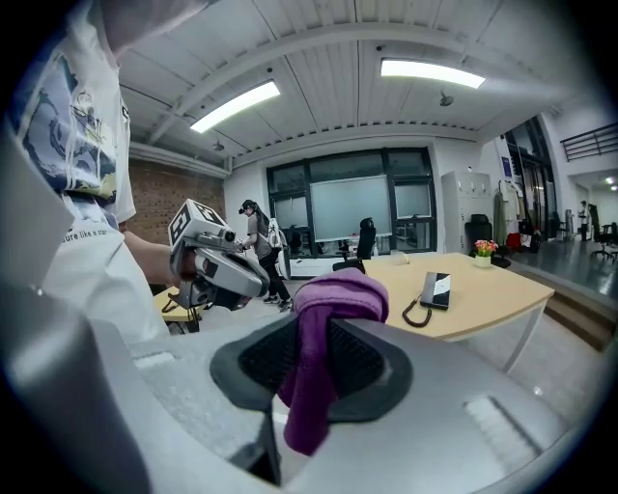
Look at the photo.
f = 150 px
(1) Depth of the surface at [312, 245] from the viewer, in meters?
Solution: 3.04 m
(2) How much distance separates the camera from the surface at [275, 205], in meters?
Solution: 3.19 m
(3) From the camera, how far is the surface at [341, 214], in meters?
Solution: 2.89 m
(4) Distance between the surface at [275, 205] and the surface at [341, 214] please
Report lengths in meters.
Solution: 1.46 m
(5) How far from the camera would you say the surface at [414, 183] is, in meters?
Solution: 2.46 m
